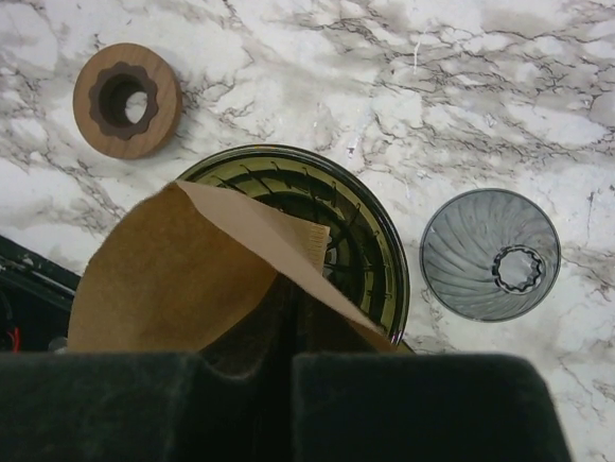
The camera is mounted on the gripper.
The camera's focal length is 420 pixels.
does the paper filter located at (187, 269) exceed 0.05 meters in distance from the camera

Yes

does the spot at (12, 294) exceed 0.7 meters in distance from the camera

No

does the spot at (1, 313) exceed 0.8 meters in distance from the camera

No

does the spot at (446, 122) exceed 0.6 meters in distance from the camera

No

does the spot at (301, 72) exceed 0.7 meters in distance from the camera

No

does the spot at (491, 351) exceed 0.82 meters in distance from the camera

No

